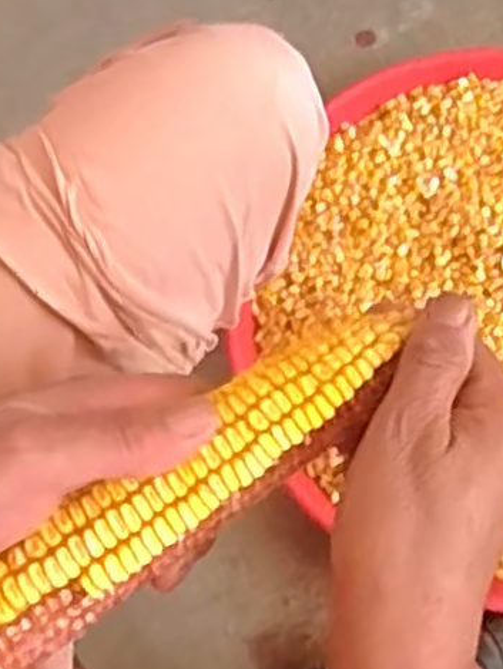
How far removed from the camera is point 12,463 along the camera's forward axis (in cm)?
28.7

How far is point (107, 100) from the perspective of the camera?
0.429 m

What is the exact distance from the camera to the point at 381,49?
886mm

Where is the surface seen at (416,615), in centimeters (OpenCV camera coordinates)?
(5.0, 8.3, 29.0)

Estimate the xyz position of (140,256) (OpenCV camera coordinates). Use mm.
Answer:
(-50, -36, 426)

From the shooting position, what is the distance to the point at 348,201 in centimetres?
82.1

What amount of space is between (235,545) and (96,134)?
0.467 meters

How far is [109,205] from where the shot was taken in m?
0.414

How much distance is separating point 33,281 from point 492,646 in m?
0.478

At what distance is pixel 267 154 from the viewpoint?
44.2 centimetres

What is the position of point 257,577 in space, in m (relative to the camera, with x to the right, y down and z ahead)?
(0.006, 0.194, 0.795)

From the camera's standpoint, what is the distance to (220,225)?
443 mm

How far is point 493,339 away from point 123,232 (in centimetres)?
45.3

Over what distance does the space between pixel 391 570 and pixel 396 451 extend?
0.036 m

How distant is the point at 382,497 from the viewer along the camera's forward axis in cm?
29.9

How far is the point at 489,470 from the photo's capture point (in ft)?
0.994

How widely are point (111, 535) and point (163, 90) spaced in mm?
210
